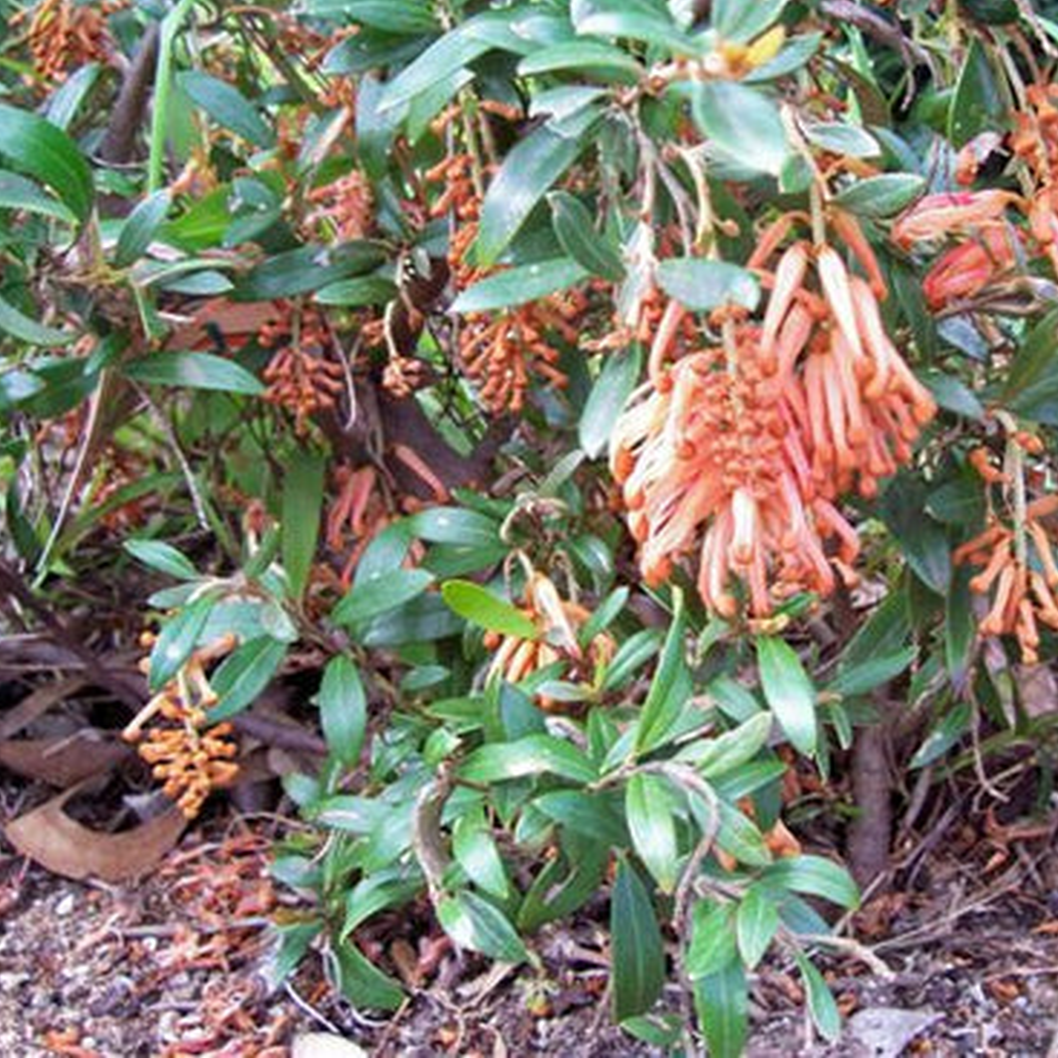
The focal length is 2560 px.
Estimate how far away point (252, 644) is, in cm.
78.4
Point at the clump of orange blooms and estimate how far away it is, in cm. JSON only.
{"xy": [771, 428], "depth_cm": 57.8}
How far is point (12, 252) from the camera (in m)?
0.78
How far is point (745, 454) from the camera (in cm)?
57.2
